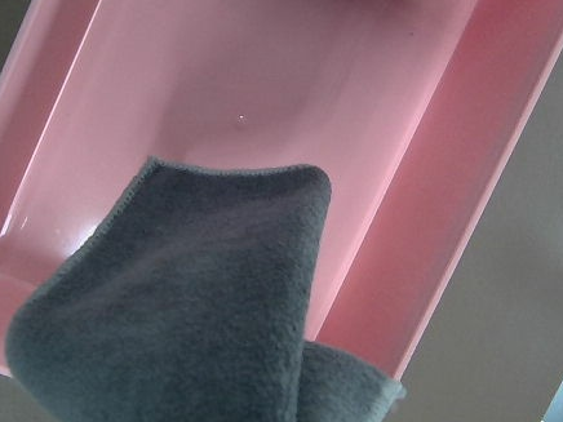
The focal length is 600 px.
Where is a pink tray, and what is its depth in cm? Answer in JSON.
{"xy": [371, 34], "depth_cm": 39.1}
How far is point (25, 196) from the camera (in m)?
0.374
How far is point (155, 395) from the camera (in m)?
0.179
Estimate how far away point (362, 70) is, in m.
0.393
